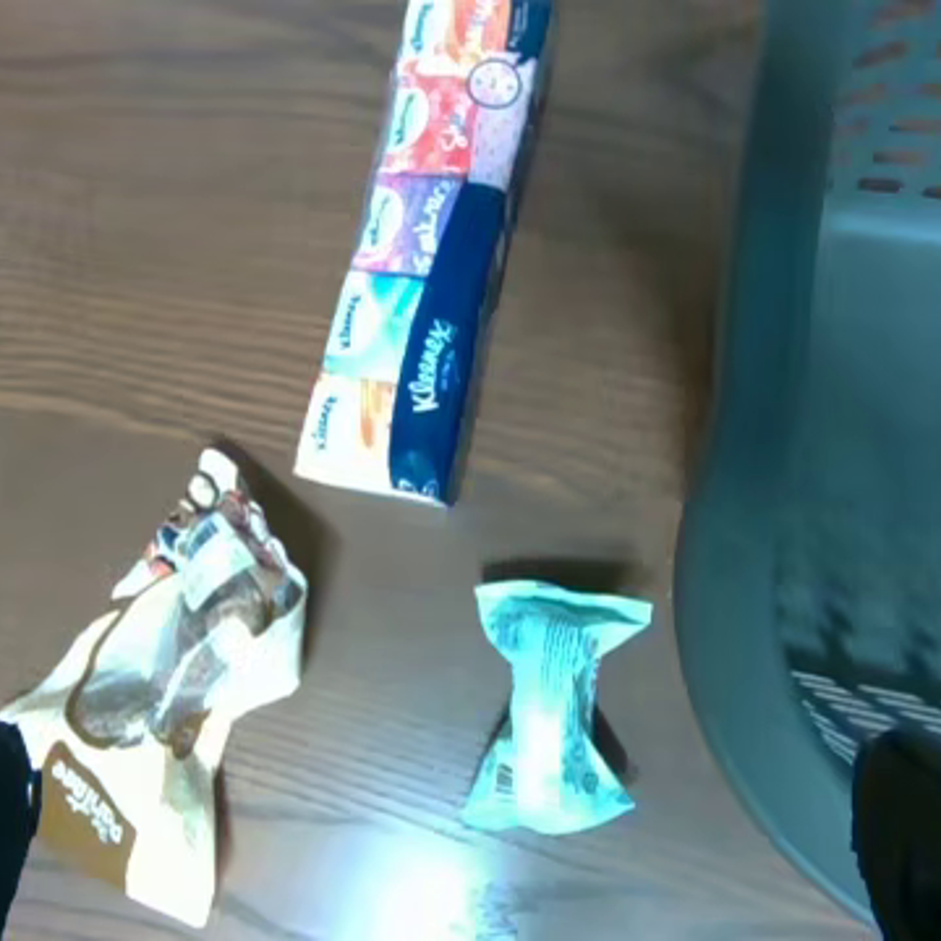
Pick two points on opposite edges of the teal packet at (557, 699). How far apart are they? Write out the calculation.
Physical size ≈ 11.4 cm
Edges: (548, 833), (565, 588)
Size in the image = √((565 − 548)² + (833 − 588)²) = 246 px
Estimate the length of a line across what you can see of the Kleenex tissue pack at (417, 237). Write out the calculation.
Physical size ≈ 7.3 cm
Edges: (364, 225), (504, 258)
Size in the image = √((504 − 364)² + (258 − 225)²) = 144 px
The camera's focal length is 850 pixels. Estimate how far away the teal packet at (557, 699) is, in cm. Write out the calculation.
Depth = focal length × physical size ÷ size in the image = 850 × 11.4 ÷ 246 = 39.4 cm
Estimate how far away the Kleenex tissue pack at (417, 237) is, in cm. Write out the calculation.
Depth = focal length × physical size ÷ size in the image = 850 × 7.3 ÷ 144 = 43.1 cm
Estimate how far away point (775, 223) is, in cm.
17.2
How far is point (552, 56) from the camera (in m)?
0.494
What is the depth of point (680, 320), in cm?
46.0
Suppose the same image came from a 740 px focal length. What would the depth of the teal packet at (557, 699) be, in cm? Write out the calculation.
Depth = focal length × physical size ÷ size in the image = 740 × 11.4 ÷ 246 = 34.3 cm
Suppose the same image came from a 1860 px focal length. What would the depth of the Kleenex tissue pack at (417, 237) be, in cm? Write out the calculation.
Depth = focal length × physical size ÷ size in the image = 1860 × 7.3 ÷ 144 = 94.3 cm
